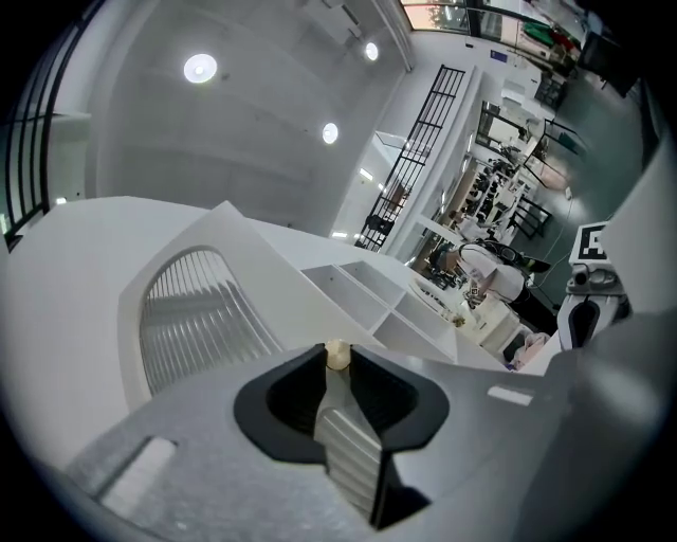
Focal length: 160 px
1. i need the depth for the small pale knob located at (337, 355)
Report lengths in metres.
0.08
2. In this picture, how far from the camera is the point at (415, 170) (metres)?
3.97
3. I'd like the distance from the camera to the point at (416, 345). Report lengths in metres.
0.54
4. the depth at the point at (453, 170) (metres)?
4.19
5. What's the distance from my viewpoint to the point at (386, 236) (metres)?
4.82
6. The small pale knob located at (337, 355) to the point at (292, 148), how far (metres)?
5.27
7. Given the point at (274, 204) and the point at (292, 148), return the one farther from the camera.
point at (274, 204)
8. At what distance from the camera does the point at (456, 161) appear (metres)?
3.94
